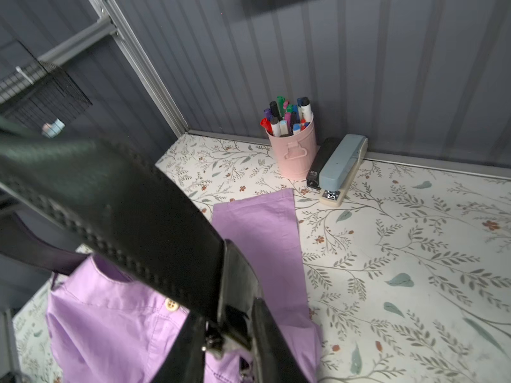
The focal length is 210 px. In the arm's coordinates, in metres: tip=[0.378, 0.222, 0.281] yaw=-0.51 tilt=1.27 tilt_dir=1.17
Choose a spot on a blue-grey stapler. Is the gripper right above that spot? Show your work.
Blue-grey stapler: pixel (336, 176)
Where the gripper would land: (233, 310)
Gap right in the picture ≈ 0.114 m
Gap up in the picture ≈ 0.243 m
Picture right, in the arm's axes = (cos(yaw), sin(yaw)) = (cos(-0.51), sin(-0.51)) = (0.873, -0.488)
Picture up, in the arm's axes = (-sin(yaw), cos(yaw)) = (0.488, 0.873)
Move = gap right × picture right + gap up × picture up = 0.114 × (0.873, -0.488) + 0.243 × (0.488, 0.873) = (0.218, 0.157) m
New position = tip + move = (0.378, 0.222) + (0.218, 0.157) = (0.596, 0.379) m
Length of the move = √(0.218² + 0.157²) = 0.269 m
Lined up (within 0.02 m)? 0.269 ≥ 0.02, so no
